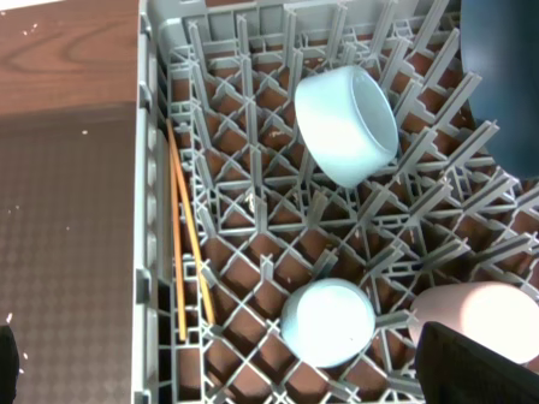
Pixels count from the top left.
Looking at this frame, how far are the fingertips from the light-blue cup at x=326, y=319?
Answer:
8.5 in.
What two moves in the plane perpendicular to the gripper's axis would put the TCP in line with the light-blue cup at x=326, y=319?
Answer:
Right 3.1 in, down 4.7 in.
